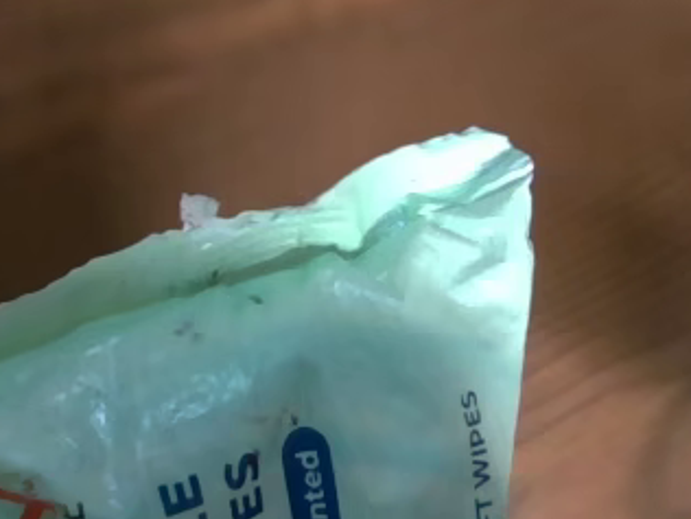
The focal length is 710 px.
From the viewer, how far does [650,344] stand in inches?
10.86

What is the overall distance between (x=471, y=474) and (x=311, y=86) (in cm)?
19.8

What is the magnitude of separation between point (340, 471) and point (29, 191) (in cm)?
18.6

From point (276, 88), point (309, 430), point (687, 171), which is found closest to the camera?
point (309, 430)

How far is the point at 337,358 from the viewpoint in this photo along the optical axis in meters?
0.07

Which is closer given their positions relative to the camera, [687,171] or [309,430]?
[309,430]

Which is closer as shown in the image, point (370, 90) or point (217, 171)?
point (217, 171)

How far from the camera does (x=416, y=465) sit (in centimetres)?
7.4

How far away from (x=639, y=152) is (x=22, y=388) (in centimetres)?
27.1

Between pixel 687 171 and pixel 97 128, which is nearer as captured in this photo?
pixel 97 128

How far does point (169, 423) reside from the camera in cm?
6.4

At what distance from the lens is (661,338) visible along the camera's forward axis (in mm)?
278

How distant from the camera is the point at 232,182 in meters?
0.24

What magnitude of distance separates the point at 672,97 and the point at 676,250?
0.06m

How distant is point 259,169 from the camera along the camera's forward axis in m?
0.24

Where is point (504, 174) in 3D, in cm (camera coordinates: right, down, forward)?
(2.0, -1.1, 9.4)

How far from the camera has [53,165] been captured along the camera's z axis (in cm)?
22.4

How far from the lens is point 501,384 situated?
8.0 cm

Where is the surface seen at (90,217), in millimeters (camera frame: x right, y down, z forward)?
(-83, -14, 225)

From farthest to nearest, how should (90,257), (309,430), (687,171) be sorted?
(687,171), (90,257), (309,430)

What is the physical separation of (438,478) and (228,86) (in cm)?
19.6

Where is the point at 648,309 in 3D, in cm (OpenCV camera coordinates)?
(11.3, 1.9, 27.8)

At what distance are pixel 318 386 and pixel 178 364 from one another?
0.01m
